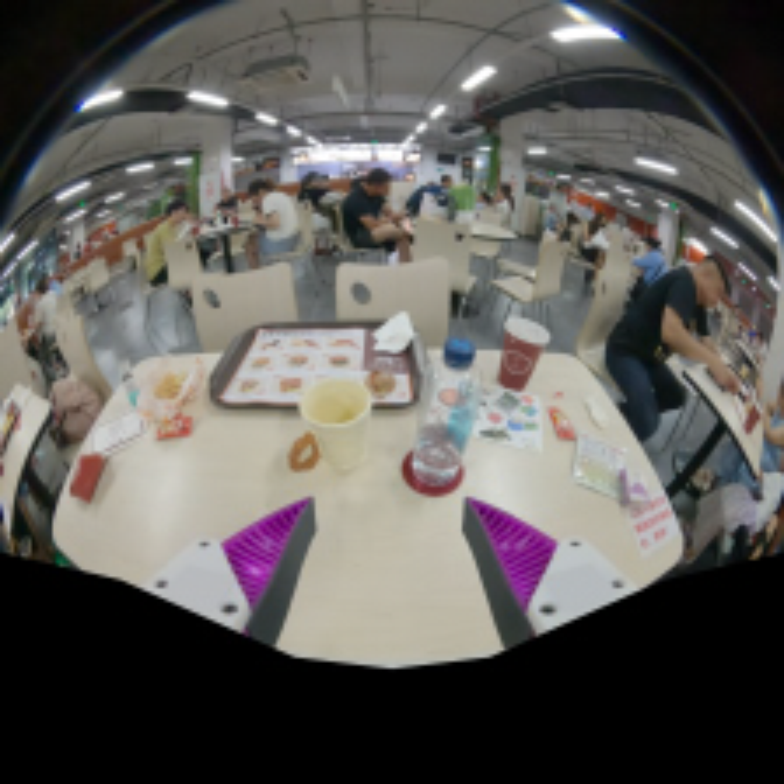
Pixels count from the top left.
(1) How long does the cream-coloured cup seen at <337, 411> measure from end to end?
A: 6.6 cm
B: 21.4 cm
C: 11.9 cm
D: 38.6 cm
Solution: C: 11.9 cm
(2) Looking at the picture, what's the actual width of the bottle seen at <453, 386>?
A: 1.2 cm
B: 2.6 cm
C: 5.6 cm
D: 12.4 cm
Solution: C: 5.6 cm
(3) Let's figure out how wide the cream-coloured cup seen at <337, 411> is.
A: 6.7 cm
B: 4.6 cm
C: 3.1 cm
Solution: A: 6.7 cm
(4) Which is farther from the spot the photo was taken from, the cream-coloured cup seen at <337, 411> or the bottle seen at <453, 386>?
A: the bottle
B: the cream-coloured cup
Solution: B: the cream-coloured cup
